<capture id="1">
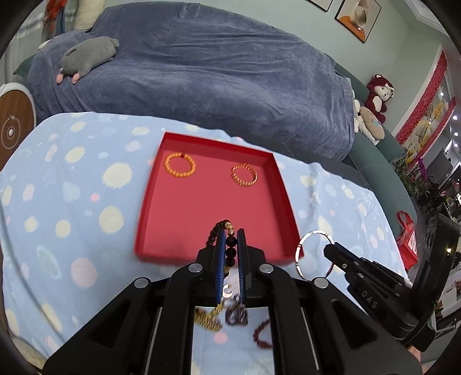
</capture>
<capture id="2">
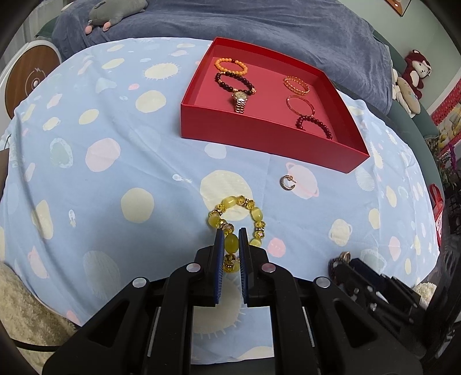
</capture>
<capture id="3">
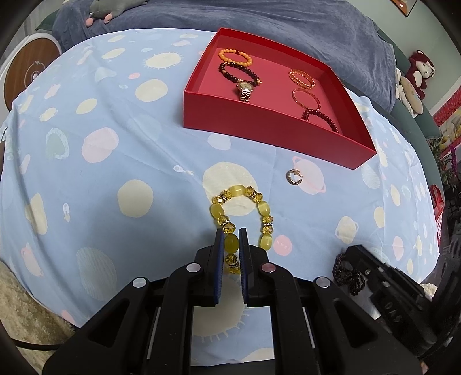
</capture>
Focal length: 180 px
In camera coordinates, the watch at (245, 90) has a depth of 0.203 m.
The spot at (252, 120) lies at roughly 0.159 m from the camera.
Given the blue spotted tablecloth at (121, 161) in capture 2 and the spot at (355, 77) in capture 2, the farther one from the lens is the spot at (355, 77) in capture 2.
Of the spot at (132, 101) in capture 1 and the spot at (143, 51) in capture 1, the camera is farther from the spot at (143, 51) in capture 1.
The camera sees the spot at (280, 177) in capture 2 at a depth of 0.194 m.
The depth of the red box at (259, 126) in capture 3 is 0.167 m.
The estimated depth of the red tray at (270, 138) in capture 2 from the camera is 0.181 m.
